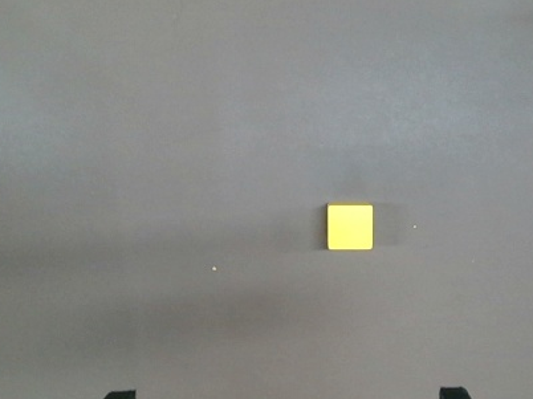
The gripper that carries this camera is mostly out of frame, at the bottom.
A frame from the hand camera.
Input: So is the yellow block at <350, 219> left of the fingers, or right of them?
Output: right
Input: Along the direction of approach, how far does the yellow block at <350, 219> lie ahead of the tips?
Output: roughly 420 millimeters
